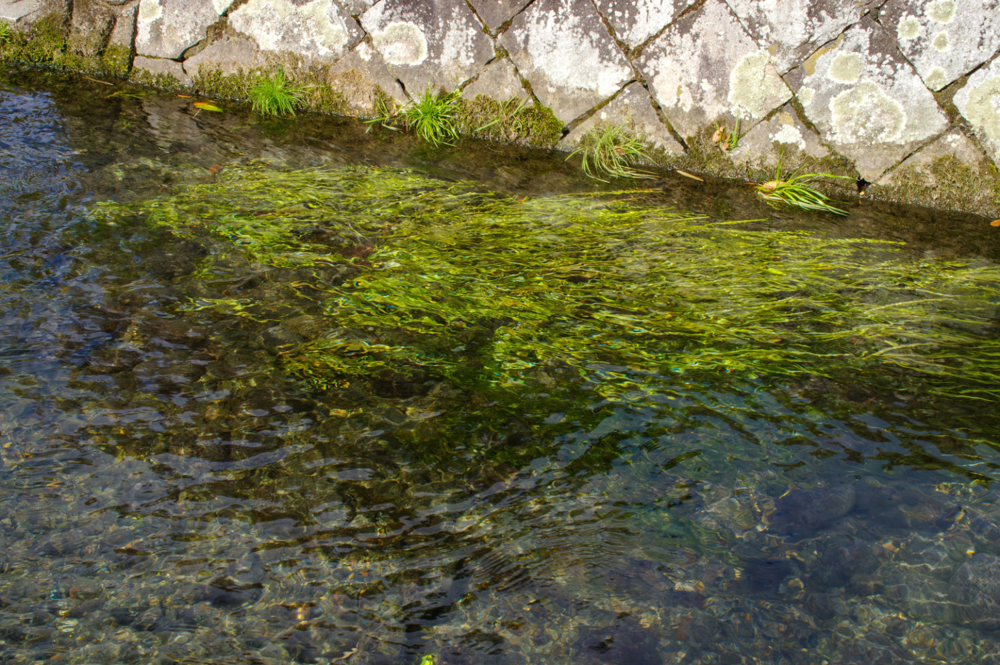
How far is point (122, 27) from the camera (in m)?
5.20
